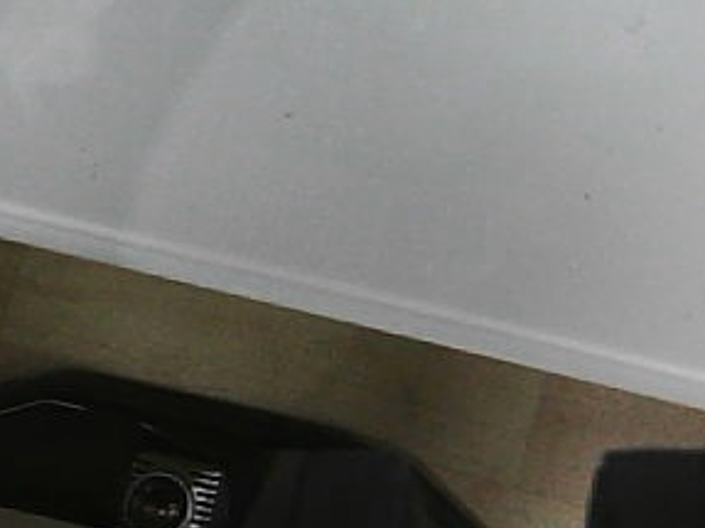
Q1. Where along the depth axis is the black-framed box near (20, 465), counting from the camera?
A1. about 107.3 centimeters

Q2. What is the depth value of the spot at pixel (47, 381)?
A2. about 113.4 centimeters

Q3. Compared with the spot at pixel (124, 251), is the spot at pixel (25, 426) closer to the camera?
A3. no

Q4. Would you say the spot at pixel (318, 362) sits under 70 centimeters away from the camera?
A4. no

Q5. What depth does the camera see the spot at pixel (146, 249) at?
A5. about 35.0 centimeters

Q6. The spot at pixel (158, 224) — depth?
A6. about 34.9 centimeters

